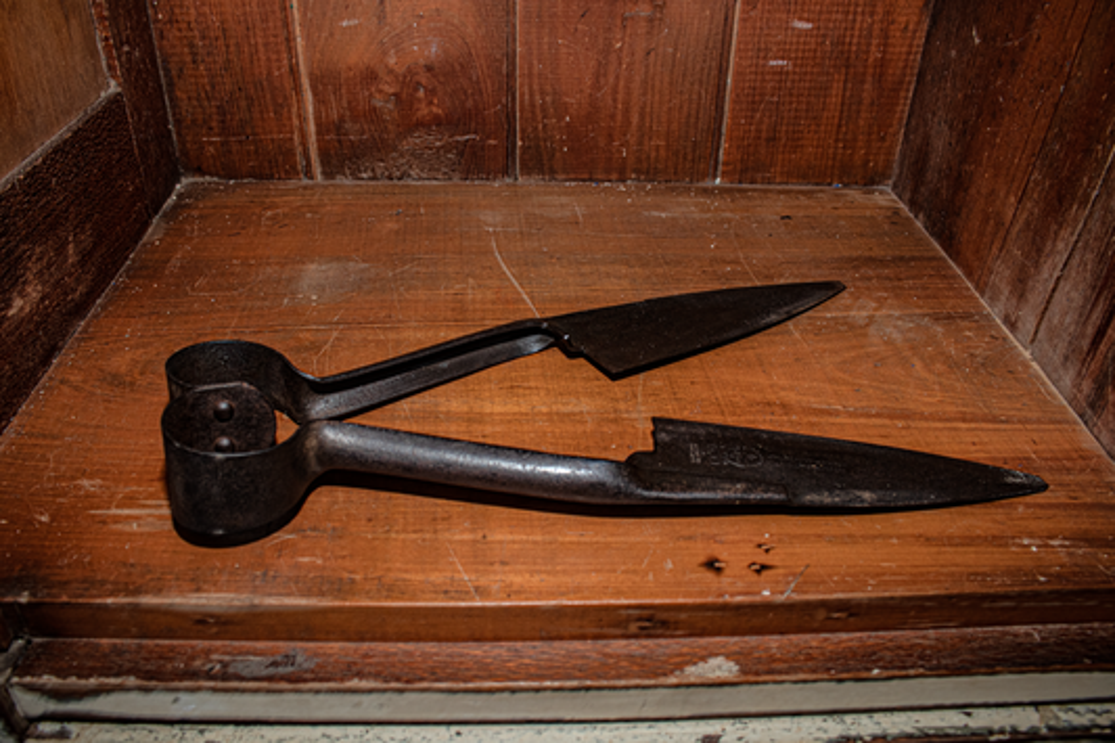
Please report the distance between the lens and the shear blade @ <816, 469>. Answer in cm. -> 43.3 centimetres
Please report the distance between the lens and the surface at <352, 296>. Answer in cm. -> 54.1 centimetres
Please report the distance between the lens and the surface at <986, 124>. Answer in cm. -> 57.4 centimetres
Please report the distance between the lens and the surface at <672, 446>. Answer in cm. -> 43.4 centimetres
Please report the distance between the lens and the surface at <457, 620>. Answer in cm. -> 40.8 centimetres
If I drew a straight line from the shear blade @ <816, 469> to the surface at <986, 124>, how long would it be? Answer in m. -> 0.237 metres
